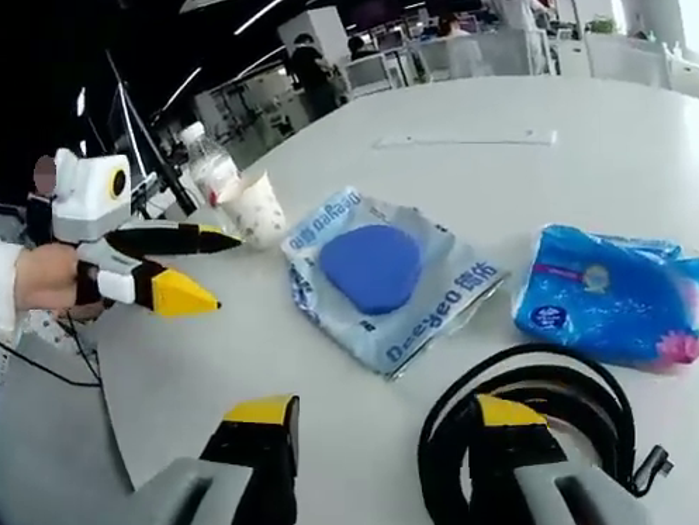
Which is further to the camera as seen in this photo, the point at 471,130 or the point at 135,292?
the point at 471,130

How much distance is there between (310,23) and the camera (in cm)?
358.8

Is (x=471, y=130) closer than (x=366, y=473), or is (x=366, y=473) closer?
(x=366, y=473)

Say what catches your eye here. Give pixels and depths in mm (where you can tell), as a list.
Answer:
- tissue pack (615, 296): 125 mm
- cable coil (536, 379)
- strip (466, 140): 388 mm

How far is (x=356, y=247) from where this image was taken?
26.0cm

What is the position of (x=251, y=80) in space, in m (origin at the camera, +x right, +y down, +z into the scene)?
(-1.796, -3.145, 4.272)

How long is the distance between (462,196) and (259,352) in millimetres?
241

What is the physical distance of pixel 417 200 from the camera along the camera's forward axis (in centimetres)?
30.6

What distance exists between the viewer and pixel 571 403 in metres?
0.101

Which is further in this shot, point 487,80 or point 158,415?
point 487,80

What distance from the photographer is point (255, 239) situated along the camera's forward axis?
1.113ft

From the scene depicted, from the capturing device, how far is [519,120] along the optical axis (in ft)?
1.277

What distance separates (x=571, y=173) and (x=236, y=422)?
1.152 ft

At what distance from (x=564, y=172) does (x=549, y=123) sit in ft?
0.581

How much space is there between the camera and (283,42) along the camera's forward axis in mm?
3994

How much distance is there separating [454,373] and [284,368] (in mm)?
121

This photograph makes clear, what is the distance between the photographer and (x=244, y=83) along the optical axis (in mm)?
4338

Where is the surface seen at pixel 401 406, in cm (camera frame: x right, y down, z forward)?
(2.8, 8.1, 15.2)
